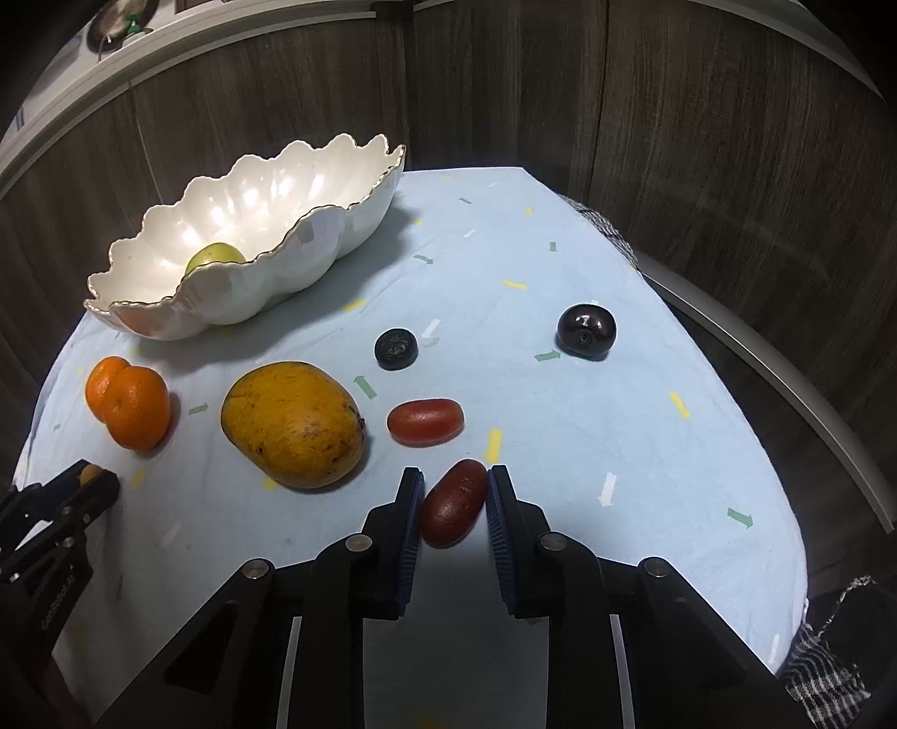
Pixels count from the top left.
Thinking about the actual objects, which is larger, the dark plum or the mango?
The mango.
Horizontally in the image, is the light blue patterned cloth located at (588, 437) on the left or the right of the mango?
Right.
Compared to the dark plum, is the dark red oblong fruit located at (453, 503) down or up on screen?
Down.
